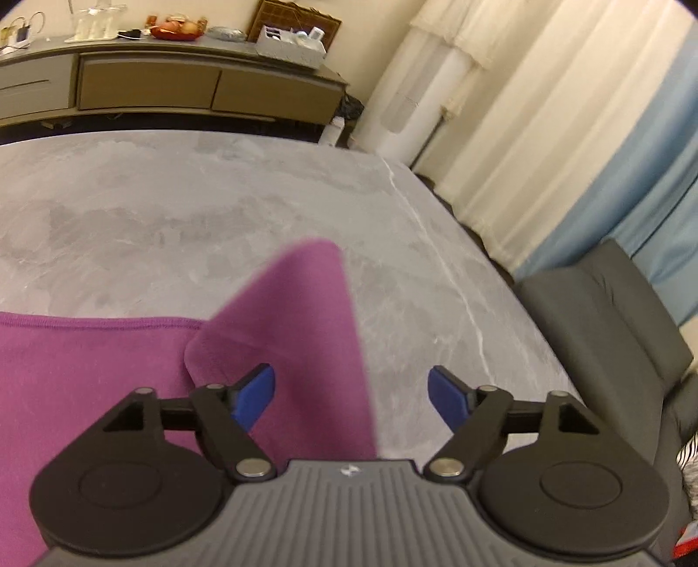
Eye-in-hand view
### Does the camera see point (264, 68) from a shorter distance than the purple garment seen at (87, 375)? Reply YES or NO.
NO.

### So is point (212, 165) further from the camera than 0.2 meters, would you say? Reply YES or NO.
YES.

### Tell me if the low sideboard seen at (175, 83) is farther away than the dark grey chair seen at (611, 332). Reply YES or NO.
YES.

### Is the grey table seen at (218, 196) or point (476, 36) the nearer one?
grey table seen at (218, 196)

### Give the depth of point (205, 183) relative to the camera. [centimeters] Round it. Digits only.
29

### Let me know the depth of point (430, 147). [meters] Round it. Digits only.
1.56

